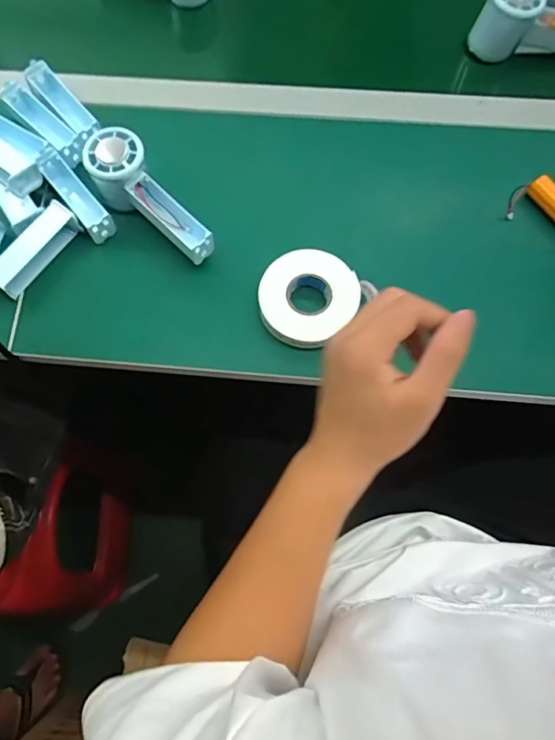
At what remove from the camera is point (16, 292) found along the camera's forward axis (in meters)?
0.475

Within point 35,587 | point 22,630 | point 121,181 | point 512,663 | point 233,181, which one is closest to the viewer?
point 512,663

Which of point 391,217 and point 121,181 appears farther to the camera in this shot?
point 391,217

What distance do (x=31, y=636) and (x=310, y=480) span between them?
977 millimetres

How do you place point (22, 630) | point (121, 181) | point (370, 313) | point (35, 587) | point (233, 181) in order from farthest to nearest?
1. point (22, 630)
2. point (35, 587)
3. point (233, 181)
4. point (121, 181)
5. point (370, 313)

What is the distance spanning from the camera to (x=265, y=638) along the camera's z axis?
33.5cm

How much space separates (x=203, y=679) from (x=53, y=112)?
54.5 centimetres

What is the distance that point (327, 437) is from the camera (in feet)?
1.169

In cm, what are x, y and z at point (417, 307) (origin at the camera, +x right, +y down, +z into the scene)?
(9.0, -4.0, 33.5)

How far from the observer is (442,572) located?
1.484 ft

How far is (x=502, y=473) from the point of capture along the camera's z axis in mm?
630

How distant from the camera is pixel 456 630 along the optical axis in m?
0.282

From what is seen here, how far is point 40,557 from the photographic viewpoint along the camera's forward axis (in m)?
0.723

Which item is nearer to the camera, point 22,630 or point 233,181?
point 233,181

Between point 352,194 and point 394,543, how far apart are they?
0.421 meters

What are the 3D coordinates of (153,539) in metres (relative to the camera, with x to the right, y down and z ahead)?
(-0.288, 0.390, 1.111)

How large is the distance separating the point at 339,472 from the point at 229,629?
13.4cm

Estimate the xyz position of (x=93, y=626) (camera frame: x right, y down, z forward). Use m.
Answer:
(-0.410, 0.570, 1.056)

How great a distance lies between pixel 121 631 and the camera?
106.9cm

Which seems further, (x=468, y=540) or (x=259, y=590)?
(x=468, y=540)

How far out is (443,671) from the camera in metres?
0.229

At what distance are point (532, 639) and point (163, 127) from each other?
58.3 centimetres
